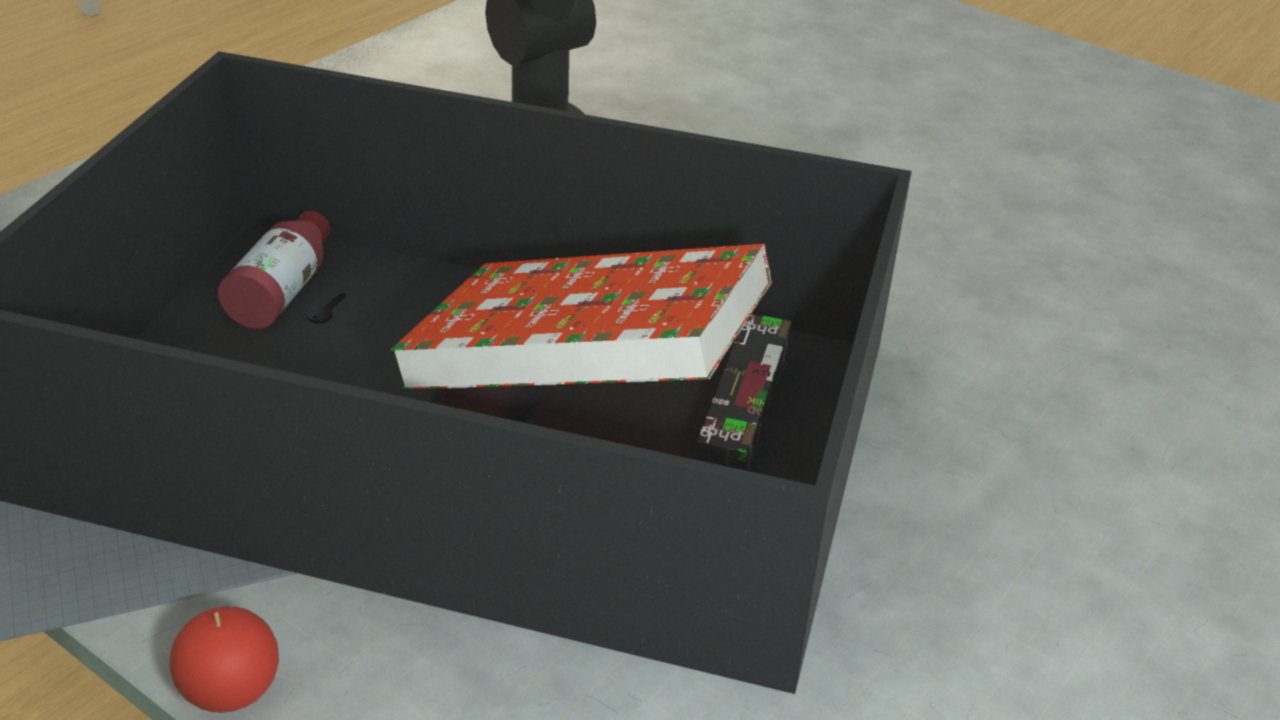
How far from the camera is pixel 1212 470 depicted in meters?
1.134

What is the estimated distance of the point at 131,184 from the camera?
3.750ft

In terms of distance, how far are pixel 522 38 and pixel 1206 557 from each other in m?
0.758

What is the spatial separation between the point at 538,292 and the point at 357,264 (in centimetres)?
29.4

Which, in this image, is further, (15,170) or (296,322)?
(15,170)

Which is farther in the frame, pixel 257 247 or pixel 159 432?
pixel 257 247

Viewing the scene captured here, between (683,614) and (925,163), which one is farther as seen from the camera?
(925,163)

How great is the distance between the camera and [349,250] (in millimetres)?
1314

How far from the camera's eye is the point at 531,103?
4.705ft

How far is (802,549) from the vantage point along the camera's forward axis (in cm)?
85.7

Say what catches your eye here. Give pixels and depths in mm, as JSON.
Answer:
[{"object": "box", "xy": [745, 394], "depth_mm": 1101}, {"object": "book", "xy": [588, 320], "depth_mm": 994}]

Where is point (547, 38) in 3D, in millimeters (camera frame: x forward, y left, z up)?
(1380, 88, 306)

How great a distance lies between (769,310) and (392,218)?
34.6cm

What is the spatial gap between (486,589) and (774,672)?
0.640ft

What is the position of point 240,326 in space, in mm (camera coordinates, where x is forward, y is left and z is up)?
(1214, 335, 28)

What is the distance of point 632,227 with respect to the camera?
1.230m

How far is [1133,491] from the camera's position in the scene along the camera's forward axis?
111.0 cm

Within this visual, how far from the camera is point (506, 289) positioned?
3.563 ft
